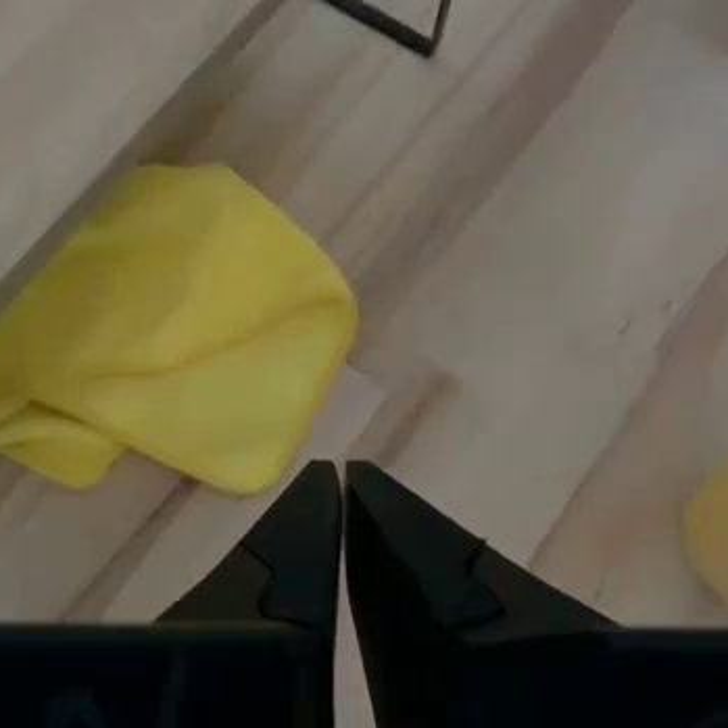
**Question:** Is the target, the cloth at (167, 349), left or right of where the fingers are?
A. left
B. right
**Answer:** A

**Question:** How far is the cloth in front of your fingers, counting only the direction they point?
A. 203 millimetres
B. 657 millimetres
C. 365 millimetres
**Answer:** A

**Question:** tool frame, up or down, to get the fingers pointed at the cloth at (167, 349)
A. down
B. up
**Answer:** A

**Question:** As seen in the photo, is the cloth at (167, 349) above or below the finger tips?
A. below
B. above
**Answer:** B

